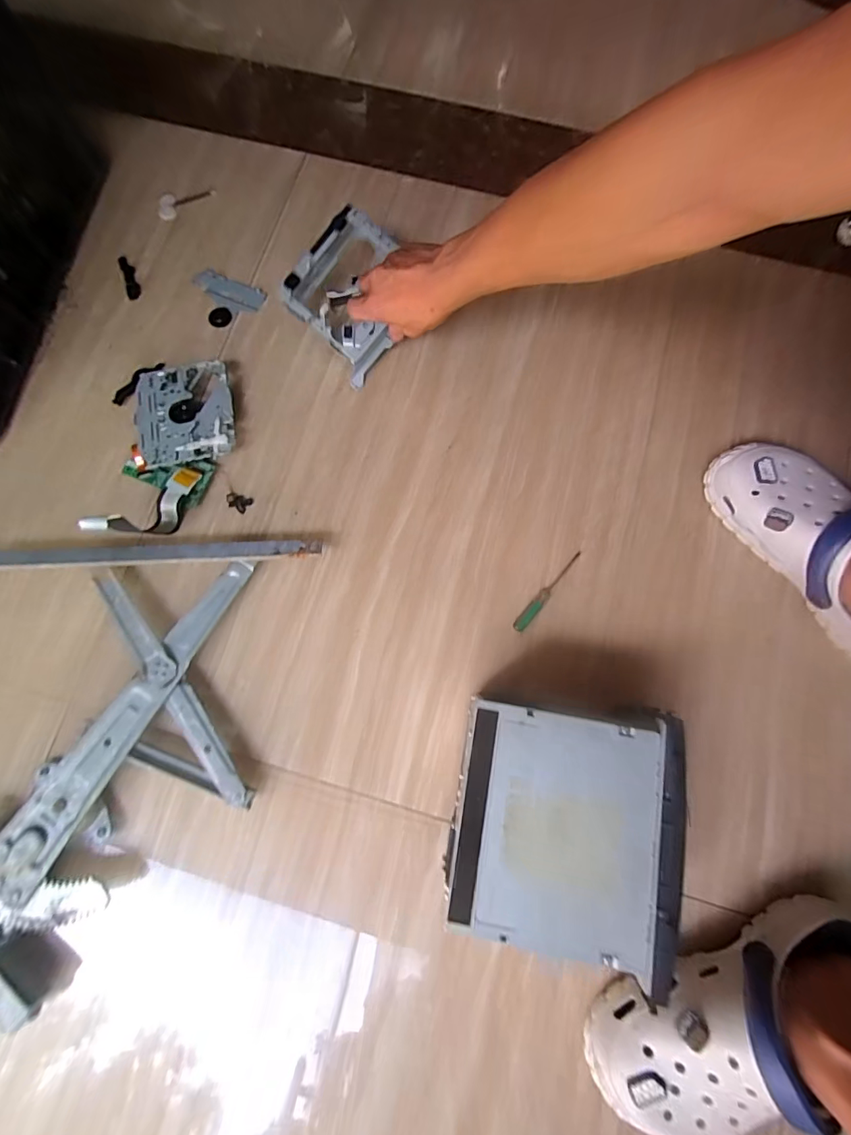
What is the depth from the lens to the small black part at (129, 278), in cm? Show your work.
Edges: (123, 255), (136, 300)
Actual size parallel to the image plane ≈ 6.4 cm
Size in pixels = √((136 − 123)² + (300 − 255)²) = 47 px
Focal length ≈ 430 px
Distance from the camera = focal length × actual size ÷ size in pixels = 430 × 6.4 ÷ 47 = 58.6 cm
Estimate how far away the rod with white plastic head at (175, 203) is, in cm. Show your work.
Edges: (161, 219), (211, 189)
Actual size parallel to the image plane ≈ 8.5 cm
Size in pixels = √((211 − 161)² + (219 − 189)²) = 58 px
Distance from the camera = focal length × actual size ÷ size in pixels = 430 × 8.5 ÷ 58 = 63.0 cm
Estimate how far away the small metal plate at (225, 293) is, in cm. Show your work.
Edges: (194, 279), (261, 307)
Actual size parallel to the image plane ≈ 10.0 cm
Size in pixels = √((261 − 194)² + (307 − 279)²) = 73 px
Distance from the camera = focal length × actual size ÷ size in pixels = 430 × 10.0 ÷ 73 = 58.9 cm
